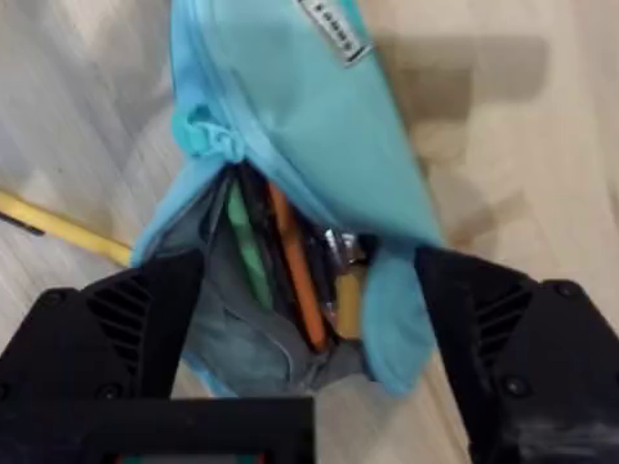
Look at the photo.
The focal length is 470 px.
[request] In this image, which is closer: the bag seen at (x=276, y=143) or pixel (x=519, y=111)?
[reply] Looks like the bag seen at (x=276, y=143).
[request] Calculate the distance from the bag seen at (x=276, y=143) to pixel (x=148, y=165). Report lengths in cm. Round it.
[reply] Roughly 10 cm in a straight line.
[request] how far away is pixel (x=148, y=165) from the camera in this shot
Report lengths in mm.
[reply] 261 mm, roughly.
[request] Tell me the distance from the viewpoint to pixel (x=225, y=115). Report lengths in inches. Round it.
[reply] Maybe 8 in.
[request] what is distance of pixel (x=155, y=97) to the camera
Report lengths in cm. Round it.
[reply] Estimated at 25 cm.
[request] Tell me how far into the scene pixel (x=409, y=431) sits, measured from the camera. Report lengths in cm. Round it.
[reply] 32 cm or so.
